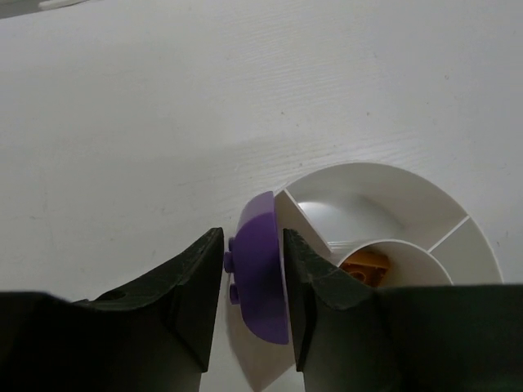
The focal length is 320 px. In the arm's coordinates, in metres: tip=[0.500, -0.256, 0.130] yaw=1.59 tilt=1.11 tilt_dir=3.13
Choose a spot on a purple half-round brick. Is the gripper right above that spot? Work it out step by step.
Purple half-round brick: at (261, 269)
Going straight down, the gripper lands at: (251, 235)
Error right in the picture: about 0.004 m
Error up in the picture: about -0.016 m
Picture right, in the arm's axes = (cos(yaw), sin(yaw)) = (cos(1.59), sin(1.59)) = (-0.019, 1.000)
Picture up, in the arm's axes = (-sin(yaw), cos(yaw)) = (-1.000, -0.019)
Move = error right * picture right + error up * picture up = 0.004 * (-0.019, 1.000) + (-0.016) * (-1.000, -0.019) = (0.016, 0.004) m
Goal = tip + move = (0.500, -0.256) + (0.016, 0.004) = (0.516, -0.252) m
Length of the move = sqrt(0.016^2 + 0.004^2) = 0.016 m
Lined up (within 0.02 m)? 0.016 < 0.02, so yes
